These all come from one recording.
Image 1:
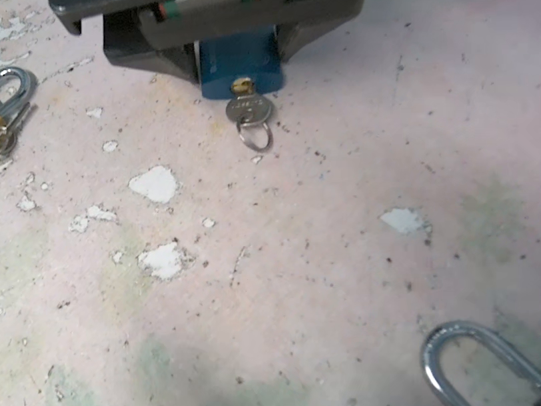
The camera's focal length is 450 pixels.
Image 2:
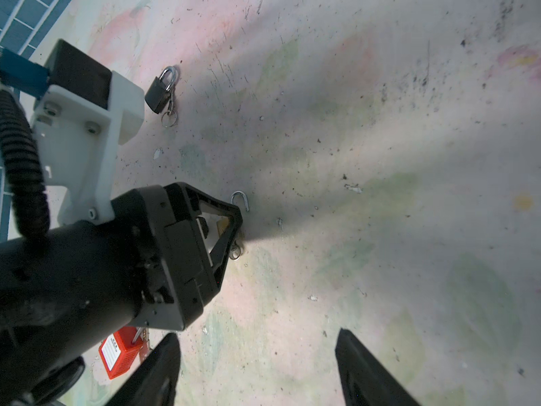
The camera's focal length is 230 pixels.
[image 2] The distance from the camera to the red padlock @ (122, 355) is 227 mm.
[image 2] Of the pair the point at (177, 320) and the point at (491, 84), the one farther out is the point at (491, 84).
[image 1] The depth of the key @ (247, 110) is 212 mm.
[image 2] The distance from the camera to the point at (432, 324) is 135 mm.
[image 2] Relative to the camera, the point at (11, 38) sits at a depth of 562 mm.
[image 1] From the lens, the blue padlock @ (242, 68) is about 213 mm away.
